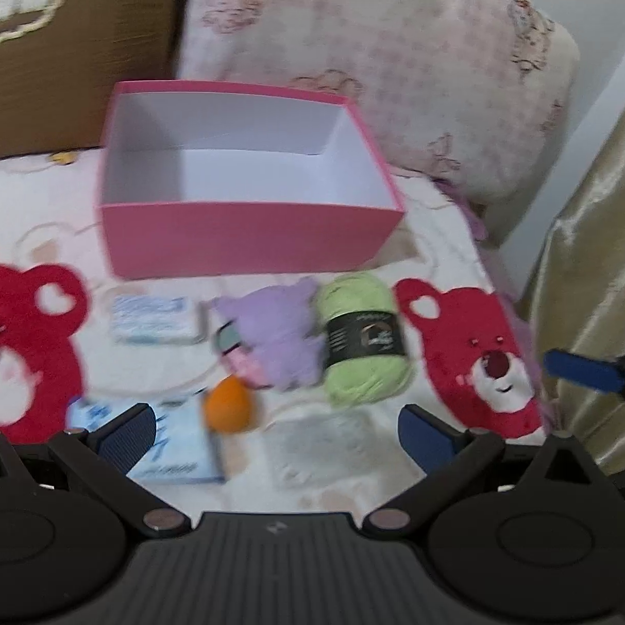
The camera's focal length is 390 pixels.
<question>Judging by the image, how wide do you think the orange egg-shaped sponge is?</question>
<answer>4.4 cm</answer>
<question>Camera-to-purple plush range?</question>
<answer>37.6 cm</answer>
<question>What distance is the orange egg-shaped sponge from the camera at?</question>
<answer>33.6 cm</answer>
